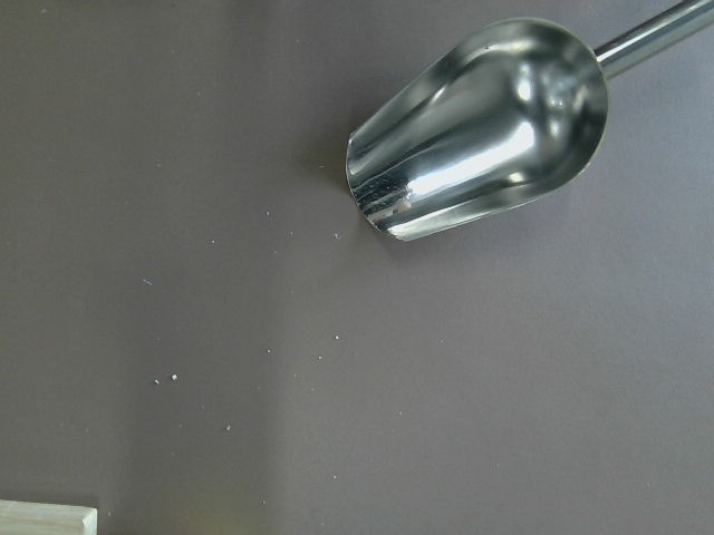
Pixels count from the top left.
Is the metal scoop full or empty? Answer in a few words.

It is empty

Depth estimate for the point at [328, 309], please. Report lengths in inches. Number only.

12.7

Can you tell how far the point at [190, 205] is from the camera? Report lengths in inches. Number only.

12.5

distance camera the metal scoop seen at [479, 122]
Report lengths in inches. Number only.

11.7

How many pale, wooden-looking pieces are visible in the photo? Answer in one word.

One

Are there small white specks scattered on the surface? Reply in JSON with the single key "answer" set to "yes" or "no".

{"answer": "yes"}

